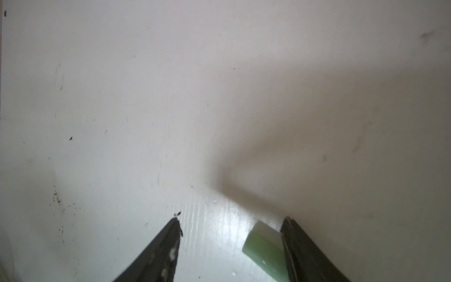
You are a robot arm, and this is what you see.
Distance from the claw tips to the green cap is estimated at 26 millimetres.
